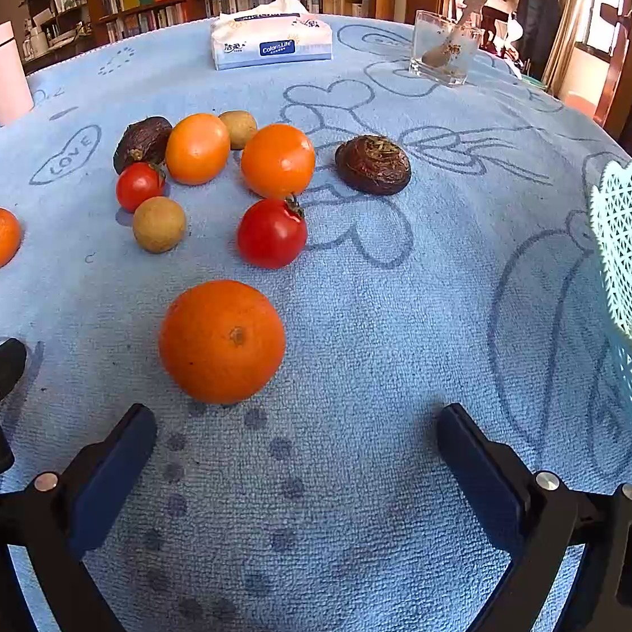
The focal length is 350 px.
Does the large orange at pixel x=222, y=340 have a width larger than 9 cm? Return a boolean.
false
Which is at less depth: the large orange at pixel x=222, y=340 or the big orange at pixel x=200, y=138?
I'd say the large orange.
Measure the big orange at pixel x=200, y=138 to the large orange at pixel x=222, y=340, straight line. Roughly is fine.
Looks like 0.12 m.
